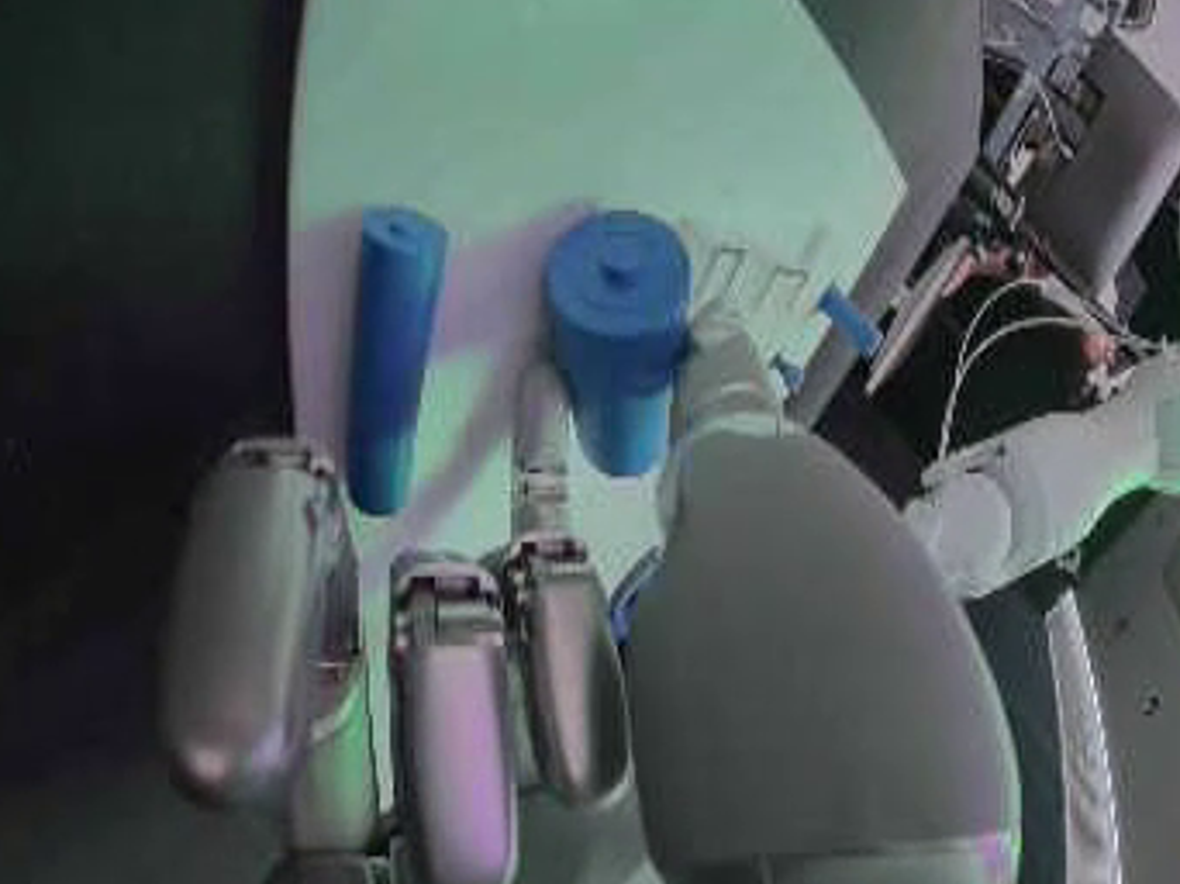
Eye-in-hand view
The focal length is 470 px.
- measured depth of the slim blue rod: 7.4 centimetres.
- the slim blue rod actual length: 5.1 centimetres.
